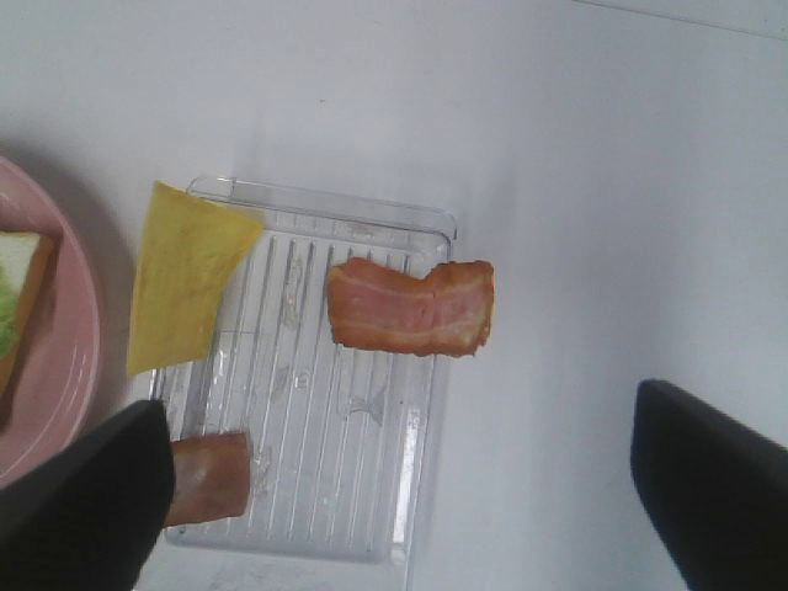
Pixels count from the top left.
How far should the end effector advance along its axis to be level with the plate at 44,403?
17.6 centimeters.
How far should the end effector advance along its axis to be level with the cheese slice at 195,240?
17.6 centimeters.
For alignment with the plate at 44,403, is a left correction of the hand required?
Yes.
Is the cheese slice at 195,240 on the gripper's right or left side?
Left.
